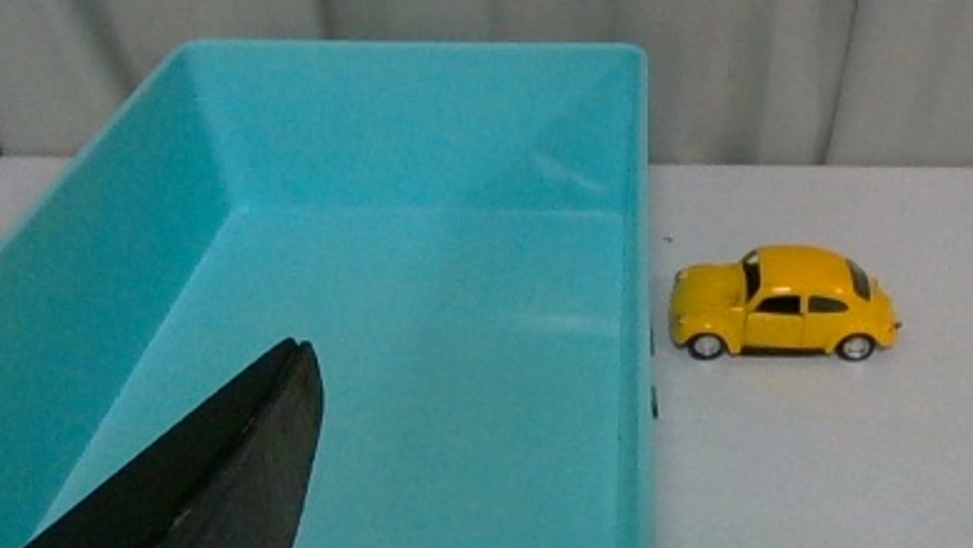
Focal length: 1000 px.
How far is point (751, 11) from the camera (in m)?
0.550
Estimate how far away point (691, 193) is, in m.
0.586
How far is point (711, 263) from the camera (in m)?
0.528
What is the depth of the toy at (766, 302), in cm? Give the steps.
Physical span ≈ 10.2 cm
Endpoints: (671, 301), (891, 304)
Span in pixels = √((891 - 671)² + (304 - 301)²) = 220 px
Depth = focal length · physical span / span in pixels = 1000 · 10.2 / 220 = 46.4 cm
